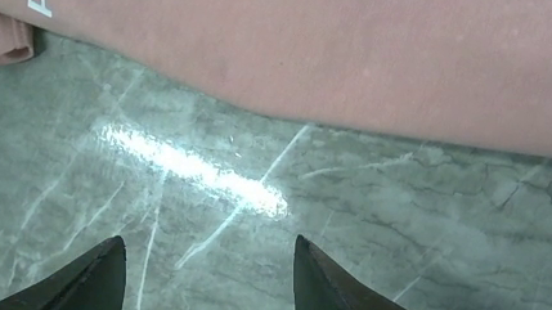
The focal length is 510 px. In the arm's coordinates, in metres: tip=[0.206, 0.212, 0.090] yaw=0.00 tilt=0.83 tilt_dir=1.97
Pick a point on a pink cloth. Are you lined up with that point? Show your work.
Pink cloth: pixel (453, 12)
Spot straight below the gripper: (287, 209)
Error right in the image: about 0.063 m
Error up in the image: about 0.076 m
Image right, in the arm's axes = (cos(yaw), sin(yaw)) = (cos(0.00), sin(0.00)) = (1.000, 0.000)
Image up, in the arm's axes = (-sin(yaw), cos(yaw)) = (0.000, 1.000)
Move = error right * image right + error up * image up = 0.063 * (1.000, 0.000) + 0.076 * (0.000, 1.000) = (0.063, 0.076) m
New position = tip + move = (0.206, 0.212) + (0.063, 0.076) = (0.269, 0.288) m
Distance to move = sqrt(0.063^2 + 0.076^2) = 0.099 m
Lined up (within 0.02 m)? 0.099 >= 0.02, so no
